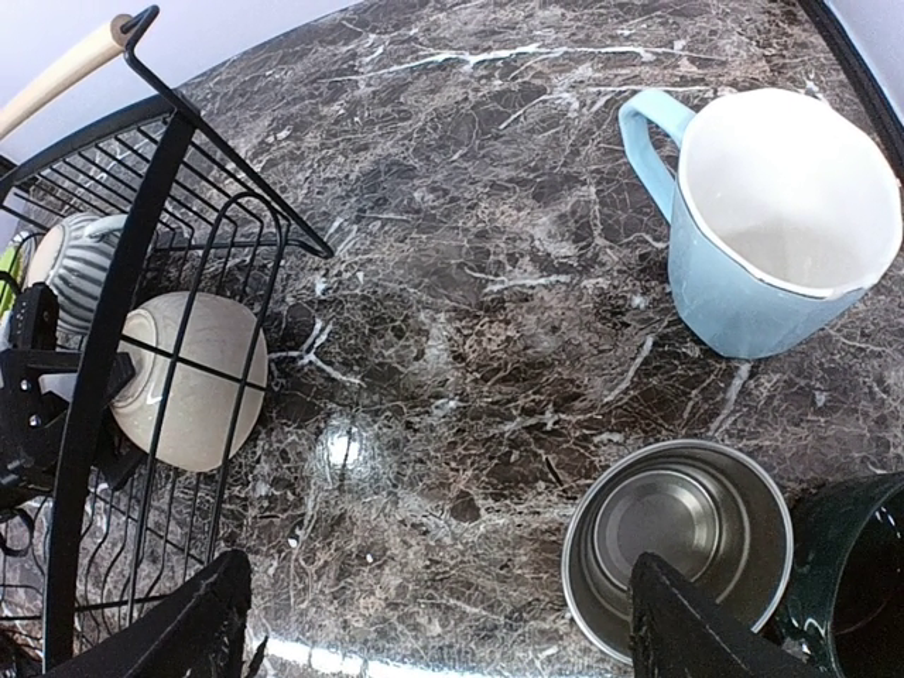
Which way would a fan aimed from the grey-striped mug located at 76,250 at the light-blue ceramic mug located at 780,205 push the air, right or left as seen by the camera?
Answer:
right
With fake shallow focus locked on the nearest part of the scene, which of the light-blue ceramic mug located at 780,205 or the grey-striped mug located at 76,250 would look crisper?
Answer:
the light-blue ceramic mug
Someone says the grey-striped mug located at 76,250 is nearer to the camera than the light-blue ceramic mug located at 780,205. Are they right?
Answer:
no
If this photo were flipped top-to-bottom, on which side would the grey-striped mug located at 76,250 appear, left or right?
Answer:
left
